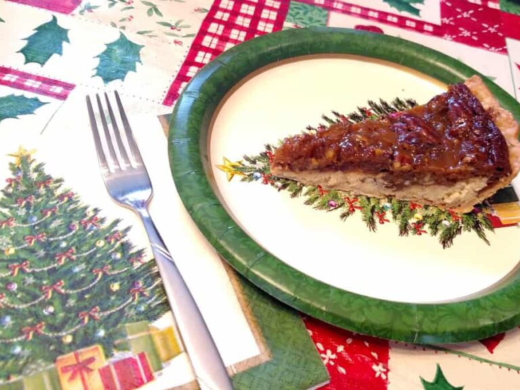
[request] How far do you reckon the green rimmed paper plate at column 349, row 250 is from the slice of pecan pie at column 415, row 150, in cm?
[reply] Approximately 6.7 centimetres.
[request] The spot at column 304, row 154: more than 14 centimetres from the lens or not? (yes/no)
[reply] Yes.
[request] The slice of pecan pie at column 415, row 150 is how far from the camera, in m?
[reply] Approximately 0.320 metres.
